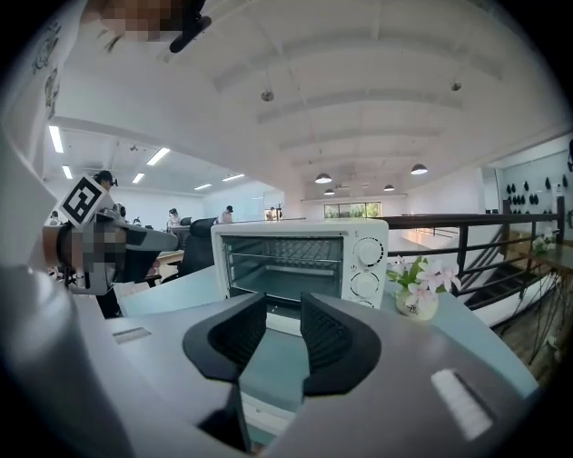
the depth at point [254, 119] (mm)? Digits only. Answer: 2885
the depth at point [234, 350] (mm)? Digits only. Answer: 65
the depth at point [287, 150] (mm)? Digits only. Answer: 4169
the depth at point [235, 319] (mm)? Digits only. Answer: 68
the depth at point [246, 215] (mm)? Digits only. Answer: 5590
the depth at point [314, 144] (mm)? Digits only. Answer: 3937
